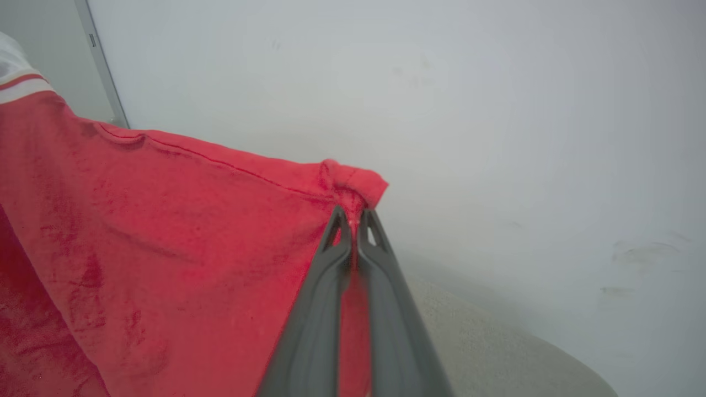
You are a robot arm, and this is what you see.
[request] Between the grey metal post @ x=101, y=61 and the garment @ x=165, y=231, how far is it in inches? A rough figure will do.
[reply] approximately 43 in
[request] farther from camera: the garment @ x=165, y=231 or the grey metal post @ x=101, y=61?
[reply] the grey metal post
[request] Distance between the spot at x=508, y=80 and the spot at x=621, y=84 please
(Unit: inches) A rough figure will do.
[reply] approximately 5 in
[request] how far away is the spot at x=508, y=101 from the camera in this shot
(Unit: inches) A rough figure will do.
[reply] approximately 16 in
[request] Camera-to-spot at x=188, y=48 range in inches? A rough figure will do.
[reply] approximately 25 in
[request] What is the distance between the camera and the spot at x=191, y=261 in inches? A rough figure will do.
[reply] approximately 7 in
